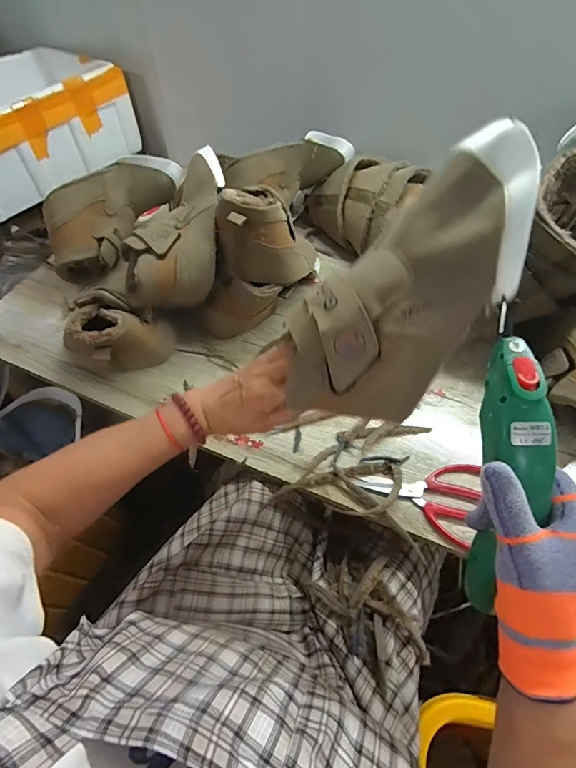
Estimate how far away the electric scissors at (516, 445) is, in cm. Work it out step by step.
Opposite edges: (506, 304), (476, 609)
Real size across the line of sight ≈ 22.9 cm
Size in pixels = sqrt((506 - 476)^2 + (609 - 304)^2) = 306 px
Focal length ≈ 400 px
Depth = focal length * real size / size in pixels = 400 * 22.9 / 306 = 29.9 cm
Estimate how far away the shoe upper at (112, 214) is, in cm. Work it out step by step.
Opposite edges: (47, 238), (182, 174)
Real size across the line of sight ≈ 25.2 cm
Size in pixels = sqrt((182 - 47)^2 + (238 - 174)^2) = 149 px
Depth = focal length * real size / size in pixels = 400 * 25.2 / 149 = 67.7 cm
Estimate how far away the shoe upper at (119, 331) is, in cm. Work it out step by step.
Opposite edges: (63, 334), (175, 334)
Real size across the line of sight ≈ 16.6 cm
Size in pixels = 175 - 63 = 112 px
Depth = focal length * real size / size in pixels = 400 * 16.6 / 112 = 59.3 cm
